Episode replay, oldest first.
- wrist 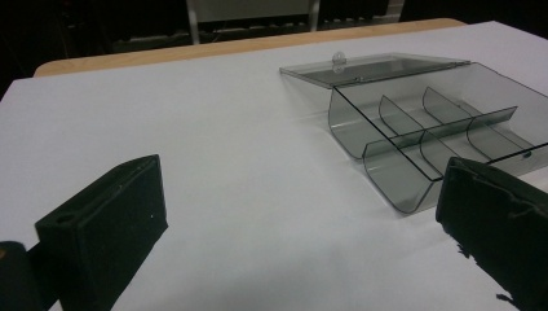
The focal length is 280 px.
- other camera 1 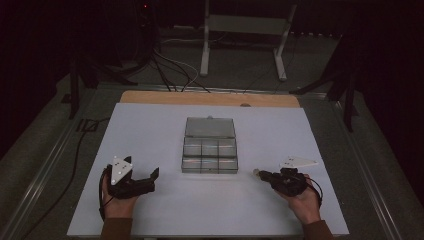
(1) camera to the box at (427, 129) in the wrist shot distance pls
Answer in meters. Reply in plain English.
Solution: It's roughly 0.241 m from the lens.
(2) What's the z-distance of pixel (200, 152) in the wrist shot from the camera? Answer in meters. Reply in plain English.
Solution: 0.246 m.
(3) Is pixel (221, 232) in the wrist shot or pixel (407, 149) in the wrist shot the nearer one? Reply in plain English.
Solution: Pixel (221, 232) in the wrist shot is nearer.
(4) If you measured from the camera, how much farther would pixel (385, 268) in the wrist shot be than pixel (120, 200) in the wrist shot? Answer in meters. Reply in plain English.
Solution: Close to 0.109 m.
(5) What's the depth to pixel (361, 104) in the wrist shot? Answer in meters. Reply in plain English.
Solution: Around 0.279 m.
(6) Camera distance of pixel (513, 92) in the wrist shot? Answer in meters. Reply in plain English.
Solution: It's 0.274 m away.
